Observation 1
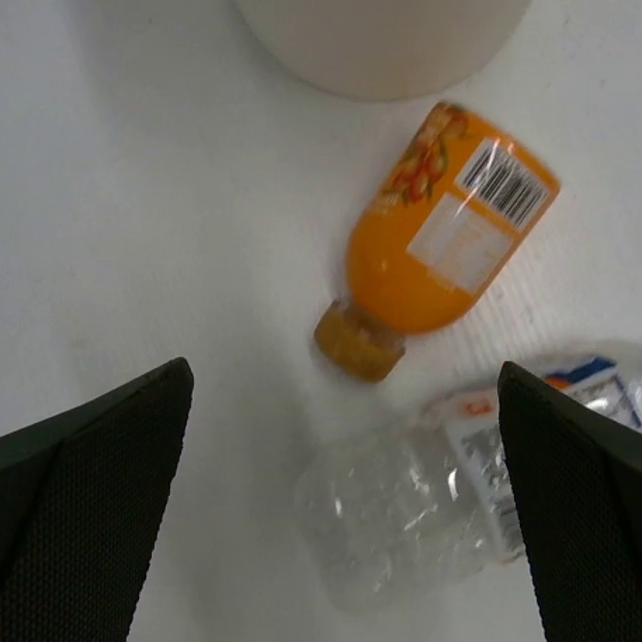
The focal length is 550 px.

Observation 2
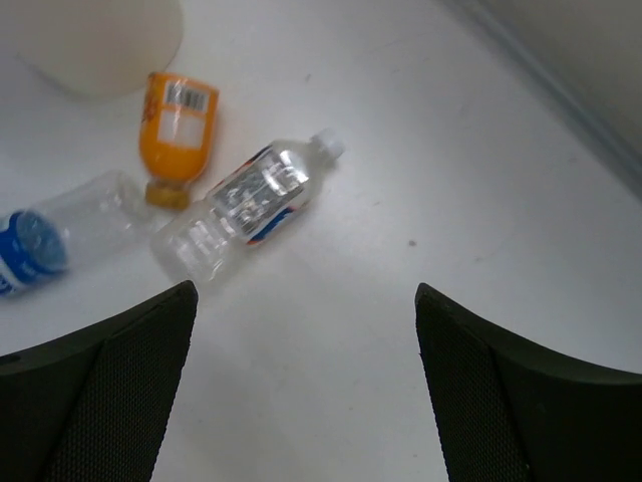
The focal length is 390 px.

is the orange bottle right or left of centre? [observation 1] right
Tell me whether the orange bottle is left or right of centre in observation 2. left
